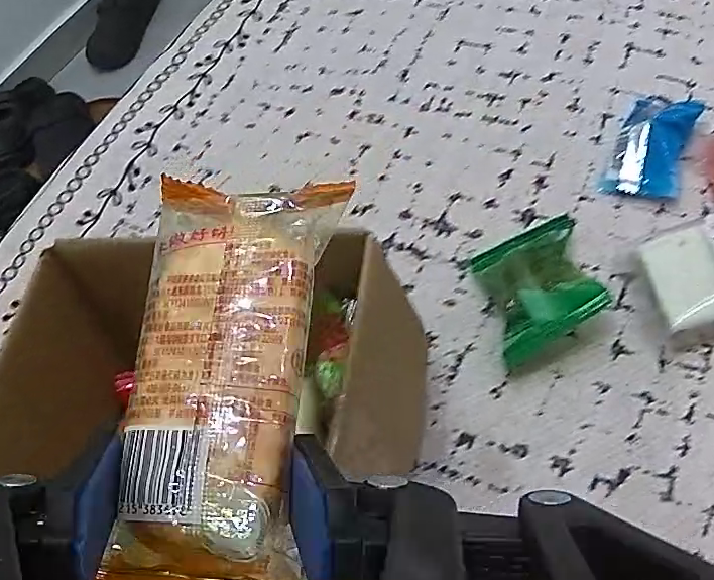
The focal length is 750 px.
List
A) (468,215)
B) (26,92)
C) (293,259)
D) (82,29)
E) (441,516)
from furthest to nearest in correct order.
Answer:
1. (82,29)
2. (26,92)
3. (468,215)
4. (293,259)
5. (441,516)

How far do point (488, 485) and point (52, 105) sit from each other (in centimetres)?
120.4

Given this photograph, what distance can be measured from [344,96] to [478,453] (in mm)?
244

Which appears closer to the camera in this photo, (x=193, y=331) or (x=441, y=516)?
(x=441, y=516)

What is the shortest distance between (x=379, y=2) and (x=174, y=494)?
0.444 m

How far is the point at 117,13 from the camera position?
1.401 m

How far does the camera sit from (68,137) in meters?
1.195

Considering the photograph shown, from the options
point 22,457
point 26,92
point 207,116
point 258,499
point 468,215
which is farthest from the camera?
point 26,92

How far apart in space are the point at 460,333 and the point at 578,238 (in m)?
0.075

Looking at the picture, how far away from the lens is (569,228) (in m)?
0.339

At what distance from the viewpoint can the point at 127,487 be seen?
12.6cm

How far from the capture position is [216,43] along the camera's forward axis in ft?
1.696

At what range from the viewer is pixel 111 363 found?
0.347 metres

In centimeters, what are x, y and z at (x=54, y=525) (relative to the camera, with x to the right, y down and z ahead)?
(-3.8, 3.1, 8.9)

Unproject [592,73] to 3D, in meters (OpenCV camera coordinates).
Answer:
(0.140, -0.122, 0.410)

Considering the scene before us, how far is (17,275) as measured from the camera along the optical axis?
1.420ft

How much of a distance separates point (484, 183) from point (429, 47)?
4.69 inches

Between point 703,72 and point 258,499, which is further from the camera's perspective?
point 703,72

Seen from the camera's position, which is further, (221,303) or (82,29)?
(82,29)

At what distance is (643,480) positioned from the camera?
10.79 inches

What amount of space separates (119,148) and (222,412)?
38.0cm

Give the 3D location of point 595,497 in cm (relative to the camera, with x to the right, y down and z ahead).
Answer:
(9.5, 7.9, 27.5)

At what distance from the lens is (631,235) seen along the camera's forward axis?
0.345 meters
